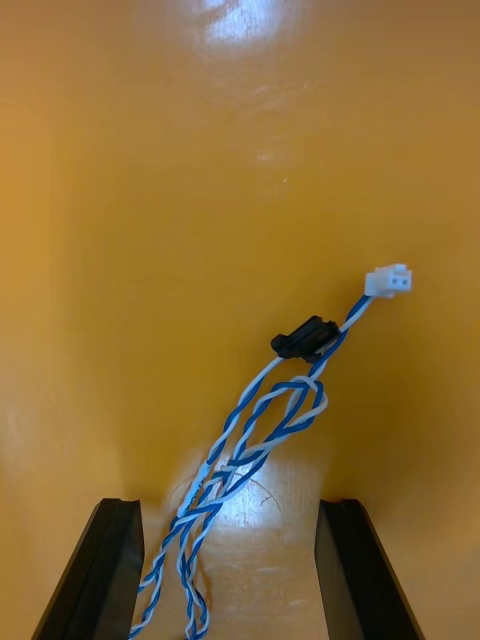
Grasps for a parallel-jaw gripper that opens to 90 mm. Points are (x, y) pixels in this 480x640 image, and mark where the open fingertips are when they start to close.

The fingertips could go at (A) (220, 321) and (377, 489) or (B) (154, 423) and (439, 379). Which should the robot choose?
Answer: B

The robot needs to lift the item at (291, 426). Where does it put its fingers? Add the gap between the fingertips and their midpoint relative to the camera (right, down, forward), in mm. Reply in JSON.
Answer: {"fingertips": [[253, 373], [341, 449]], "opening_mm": 27, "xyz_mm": [15, 21, 90]}

